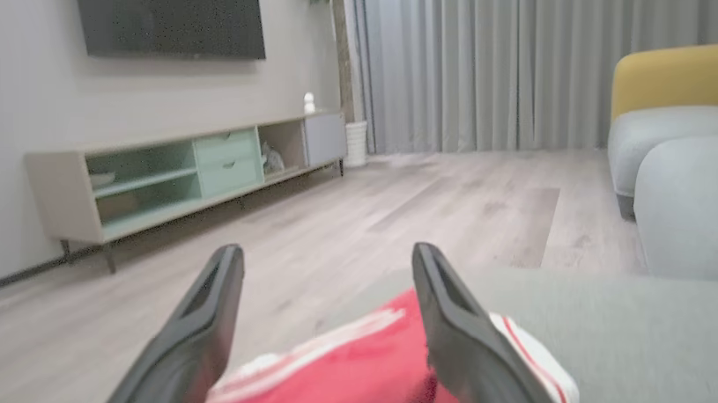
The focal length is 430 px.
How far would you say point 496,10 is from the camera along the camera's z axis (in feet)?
11.582

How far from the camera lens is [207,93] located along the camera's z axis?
8.126ft

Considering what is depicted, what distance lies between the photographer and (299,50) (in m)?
3.253

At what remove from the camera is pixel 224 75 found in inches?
101.82

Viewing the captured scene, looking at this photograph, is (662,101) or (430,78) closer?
(662,101)

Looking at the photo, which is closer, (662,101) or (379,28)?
(662,101)

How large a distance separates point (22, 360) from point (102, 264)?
75.4cm

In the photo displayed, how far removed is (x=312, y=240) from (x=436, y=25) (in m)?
2.634

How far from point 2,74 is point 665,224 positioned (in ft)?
7.160

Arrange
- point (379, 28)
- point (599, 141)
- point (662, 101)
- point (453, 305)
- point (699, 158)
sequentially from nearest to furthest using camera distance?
1. point (453, 305)
2. point (699, 158)
3. point (662, 101)
4. point (599, 141)
5. point (379, 28)

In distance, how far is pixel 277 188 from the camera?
2993 mm

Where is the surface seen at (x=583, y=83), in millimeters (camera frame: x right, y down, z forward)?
(1681, -889, 3398)

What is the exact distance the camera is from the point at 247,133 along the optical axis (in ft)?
7.522

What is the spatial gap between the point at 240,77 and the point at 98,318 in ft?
6.010

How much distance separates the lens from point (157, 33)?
206.9cm

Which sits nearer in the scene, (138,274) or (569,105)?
(138,274)

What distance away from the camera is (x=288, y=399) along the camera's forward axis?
0.854 ft

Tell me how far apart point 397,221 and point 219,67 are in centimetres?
144.7

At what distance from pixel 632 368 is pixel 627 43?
359.4cm

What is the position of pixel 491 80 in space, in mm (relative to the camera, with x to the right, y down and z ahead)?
(1070, -987, 3661)

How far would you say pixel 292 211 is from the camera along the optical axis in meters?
2.388

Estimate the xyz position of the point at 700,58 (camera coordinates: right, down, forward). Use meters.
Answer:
(1.808, -0.759, 2.402)

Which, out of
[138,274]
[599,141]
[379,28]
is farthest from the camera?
[379,28]
